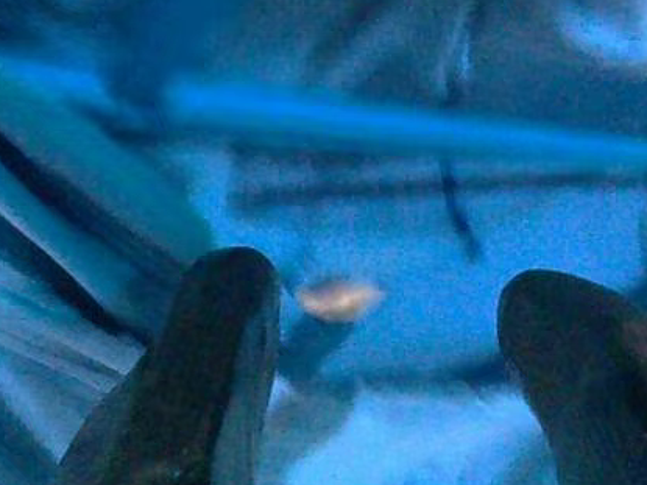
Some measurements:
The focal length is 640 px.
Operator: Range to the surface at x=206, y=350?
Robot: I'd say 70 mm.
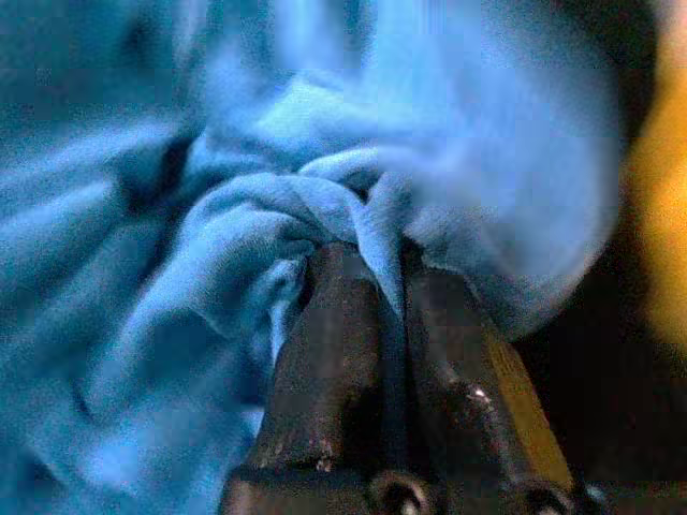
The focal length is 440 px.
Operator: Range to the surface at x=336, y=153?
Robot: I'd say 92 mm.
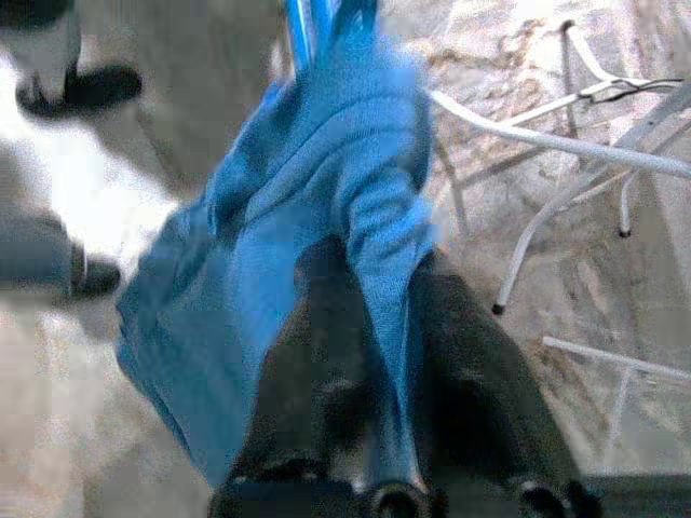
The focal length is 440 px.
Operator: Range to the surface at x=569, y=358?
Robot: I'd say 1158 mm.
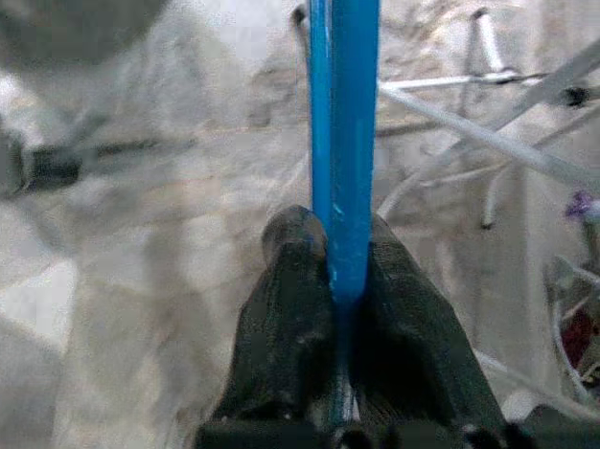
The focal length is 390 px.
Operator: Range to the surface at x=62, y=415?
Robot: I'd say 739 mm.
